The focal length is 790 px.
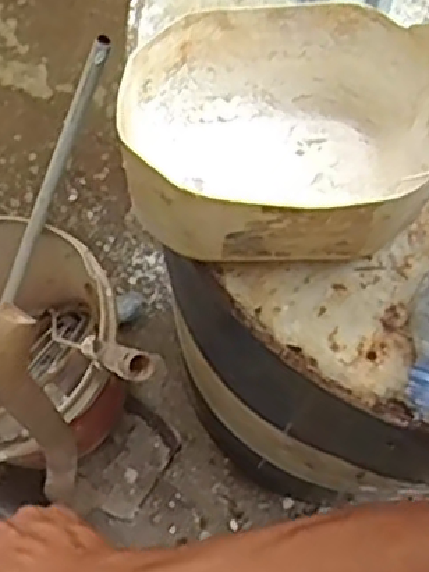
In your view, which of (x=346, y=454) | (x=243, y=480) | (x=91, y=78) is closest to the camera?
(x=346, y=454)

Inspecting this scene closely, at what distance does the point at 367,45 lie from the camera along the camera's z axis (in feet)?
1.598

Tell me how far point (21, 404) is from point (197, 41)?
40.2cm

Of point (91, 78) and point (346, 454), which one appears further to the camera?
point (91, 78)

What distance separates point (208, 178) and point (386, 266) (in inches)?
5.21

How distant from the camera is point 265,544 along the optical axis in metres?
0.460

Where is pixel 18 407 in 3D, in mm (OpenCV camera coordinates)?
(-178, 108, 745)

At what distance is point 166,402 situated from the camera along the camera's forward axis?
1.418 m

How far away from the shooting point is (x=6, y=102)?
1605 mm

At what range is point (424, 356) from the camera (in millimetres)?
478

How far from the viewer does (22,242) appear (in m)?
1.111

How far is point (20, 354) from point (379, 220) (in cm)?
35.5

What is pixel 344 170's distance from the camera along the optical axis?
53.0 centimetres

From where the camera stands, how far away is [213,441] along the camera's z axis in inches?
54.97

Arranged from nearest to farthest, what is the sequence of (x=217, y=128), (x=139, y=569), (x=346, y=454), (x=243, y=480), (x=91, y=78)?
1. (x=139, y=569)
2. (x=217, y=128)
3. (x=346, y=454)
4. (x=91, y=78)
5. (x=243, y=480)

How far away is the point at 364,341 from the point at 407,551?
0.136 m

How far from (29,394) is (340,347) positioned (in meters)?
0.337

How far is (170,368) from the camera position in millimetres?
1430

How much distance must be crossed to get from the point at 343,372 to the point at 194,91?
0.702 ft

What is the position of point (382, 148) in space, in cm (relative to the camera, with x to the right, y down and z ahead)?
(11.5, -9.5, 53.1)

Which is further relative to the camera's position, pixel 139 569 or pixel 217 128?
pixel 217 128

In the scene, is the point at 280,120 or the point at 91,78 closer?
the point at 280,120

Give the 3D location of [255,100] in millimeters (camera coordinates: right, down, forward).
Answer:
(29, -130, 544)
